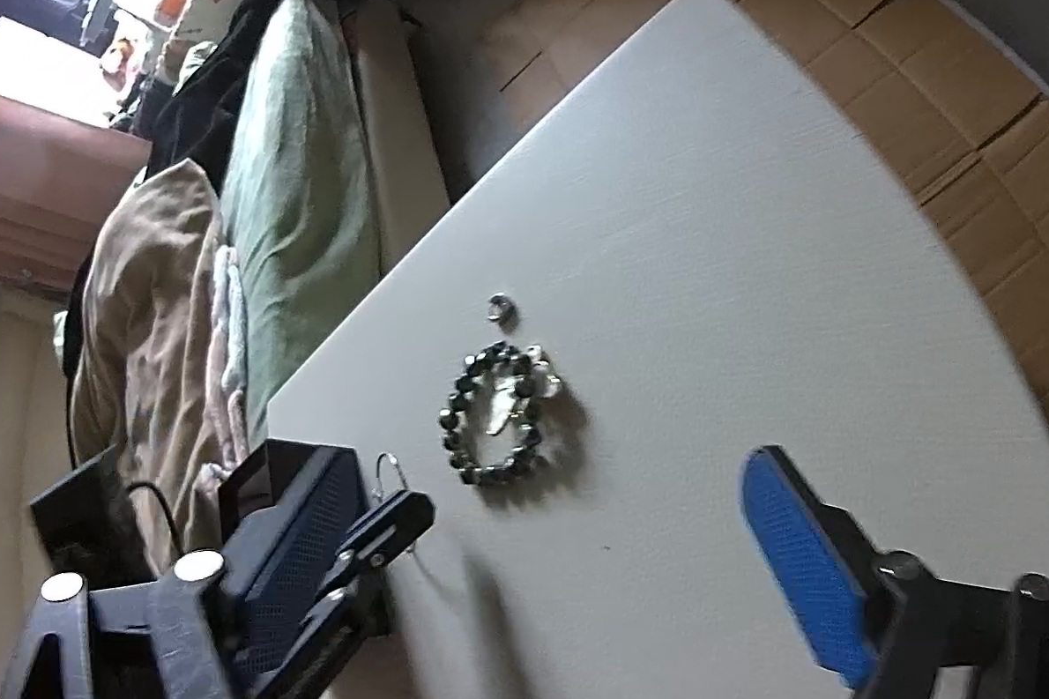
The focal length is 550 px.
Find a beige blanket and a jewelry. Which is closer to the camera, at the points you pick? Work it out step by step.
Beige blanket: pixel (138, 391), depth: about 53.4 cm
Jewelry: pixel (520, 375), depth: about 22.3 cm
Comparison: 22.3 < 53.4
Closer to the camera: jewelry
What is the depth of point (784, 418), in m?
0.15
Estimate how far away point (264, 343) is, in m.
0.48
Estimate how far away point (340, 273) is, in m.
0.60
